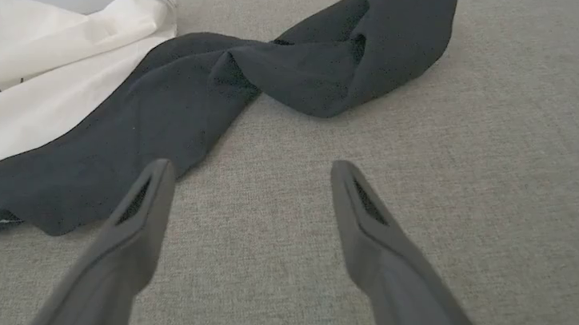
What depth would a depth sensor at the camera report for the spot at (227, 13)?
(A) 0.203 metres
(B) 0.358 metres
(B) 0.358 metres
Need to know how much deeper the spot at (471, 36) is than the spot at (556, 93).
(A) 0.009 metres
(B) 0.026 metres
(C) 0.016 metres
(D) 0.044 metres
(D) 0.044 metres
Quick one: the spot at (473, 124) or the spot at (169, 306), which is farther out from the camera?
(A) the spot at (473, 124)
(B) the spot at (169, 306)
(A) the spot at (473, 124)
